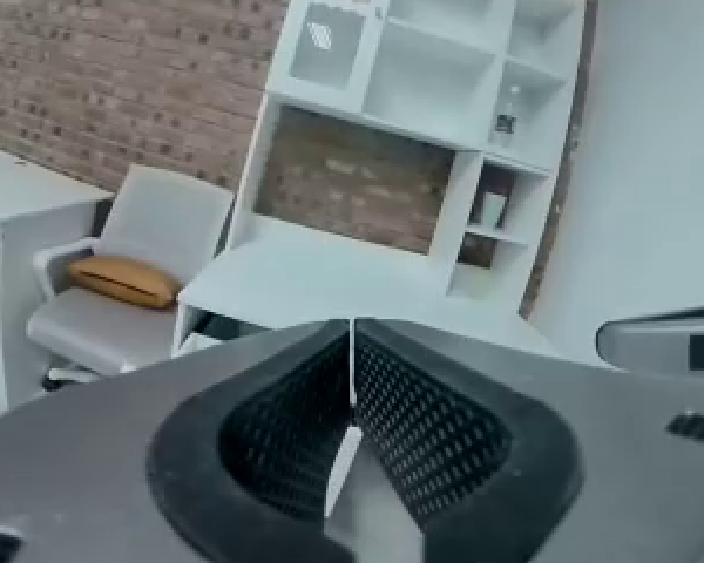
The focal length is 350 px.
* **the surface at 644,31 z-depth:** 91.9 cm
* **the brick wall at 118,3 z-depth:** 99.2 cm
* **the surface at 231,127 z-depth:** 122.5 cm
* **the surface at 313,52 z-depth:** 87.6 cm
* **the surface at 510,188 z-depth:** 126.8 cm
